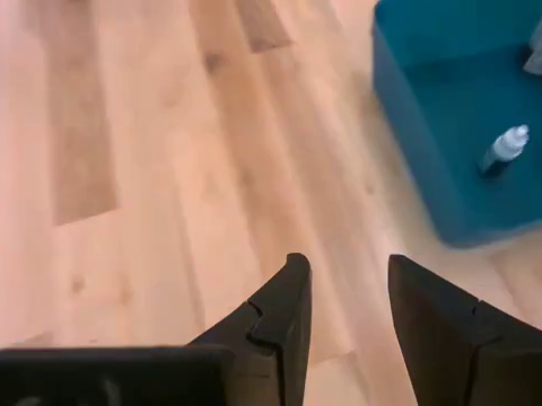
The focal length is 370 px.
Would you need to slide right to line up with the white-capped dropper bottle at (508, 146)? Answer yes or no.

yes

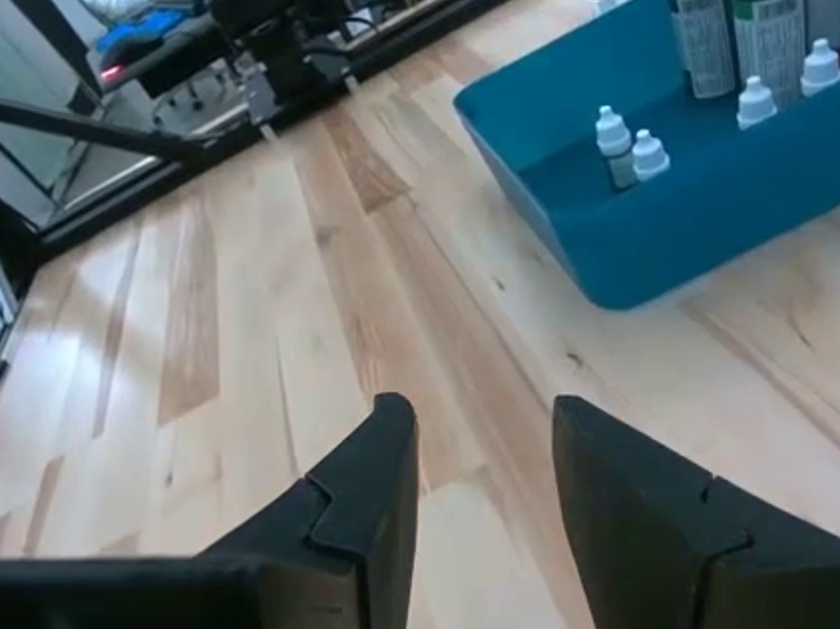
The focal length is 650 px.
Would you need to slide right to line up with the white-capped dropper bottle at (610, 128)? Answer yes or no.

yes

